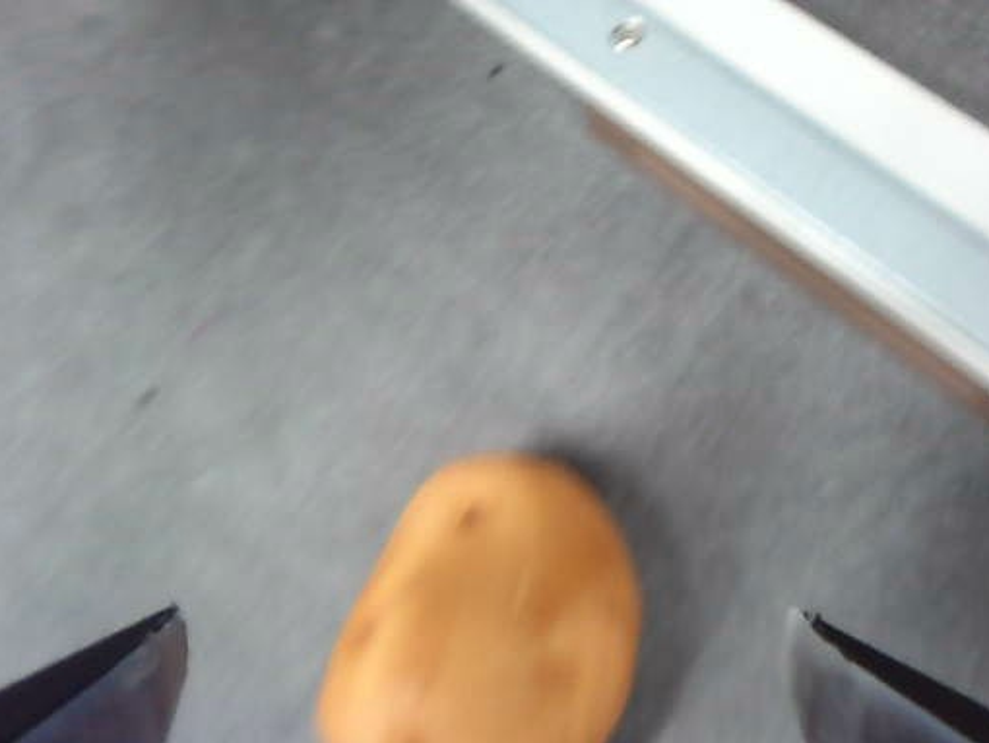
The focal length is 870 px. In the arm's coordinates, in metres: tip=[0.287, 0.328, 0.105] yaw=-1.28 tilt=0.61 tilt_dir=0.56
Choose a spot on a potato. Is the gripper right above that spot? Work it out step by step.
Potato: pixel (481, 662)
Going straight down, the gripper lands at: (534, 636)
Error right in the picture ≈ -0.010 m
Error up in the picture ≈ -0.005 m
Picture right, in the arm's axes = (cos(yaw), sin(yaw)) = (cos(-1.28), sin(-1.28)) = (0.287, -0.958)
Picture up, in the arm's axes = (-sin(yaw), cos(yaw)) = (0.958, 0.287)
Move = error right * picture right + error up * picture up = -0.010 * (0.287, -0.958) + (-0.005) * (0.958, 0.287) = (-0.008, 0.008) m
Target = tip + move = (0.287, 0.328) + (-0.008, 0.008) = (0.279, 0.336) m
Length of the move = sqrt((-0.008)^2 + 0.008^2) = 0.011 m
Lined up (within 0.02 m)? 0.011 < 0.02, so yes
